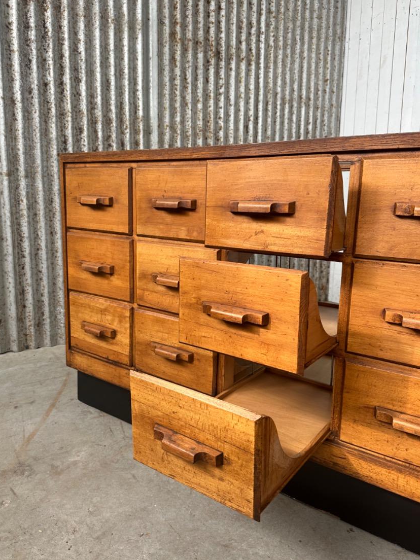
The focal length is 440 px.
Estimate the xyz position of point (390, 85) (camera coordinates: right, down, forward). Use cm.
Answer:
(124, -133, 302)

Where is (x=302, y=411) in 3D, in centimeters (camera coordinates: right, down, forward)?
(27, 39, 130)

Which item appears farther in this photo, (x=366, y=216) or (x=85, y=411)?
(x=85, y=411)

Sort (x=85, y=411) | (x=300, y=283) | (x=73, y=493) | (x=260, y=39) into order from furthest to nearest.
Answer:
(x=260, y=39)
(x=85, y=411)
(x=73, y=493)
(x=300, y=283)

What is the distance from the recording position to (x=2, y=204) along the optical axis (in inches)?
91.4

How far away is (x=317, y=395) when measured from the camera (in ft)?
4.66

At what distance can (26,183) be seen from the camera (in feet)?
7.76

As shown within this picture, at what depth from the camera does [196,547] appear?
44.0 inches

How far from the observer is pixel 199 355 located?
4.60 ft

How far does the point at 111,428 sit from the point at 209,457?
893mm

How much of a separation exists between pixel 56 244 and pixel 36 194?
30 cm

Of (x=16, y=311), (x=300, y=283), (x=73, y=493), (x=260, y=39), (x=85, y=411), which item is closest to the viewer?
(x=300, y=283)

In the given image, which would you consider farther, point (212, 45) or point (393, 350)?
point (212, 45)

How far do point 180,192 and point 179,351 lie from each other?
1.69 ft

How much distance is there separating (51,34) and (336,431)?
7.61 feet

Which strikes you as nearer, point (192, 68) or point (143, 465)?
point (143, 465)

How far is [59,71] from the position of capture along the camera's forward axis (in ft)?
7.67

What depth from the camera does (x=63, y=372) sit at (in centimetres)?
223

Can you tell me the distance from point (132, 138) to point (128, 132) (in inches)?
1.6

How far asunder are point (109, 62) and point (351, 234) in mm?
2000

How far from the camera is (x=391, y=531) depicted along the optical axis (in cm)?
114

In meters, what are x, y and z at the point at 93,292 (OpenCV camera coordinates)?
(-0.46, 0.05, 1.73)

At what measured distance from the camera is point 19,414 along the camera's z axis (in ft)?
5.86
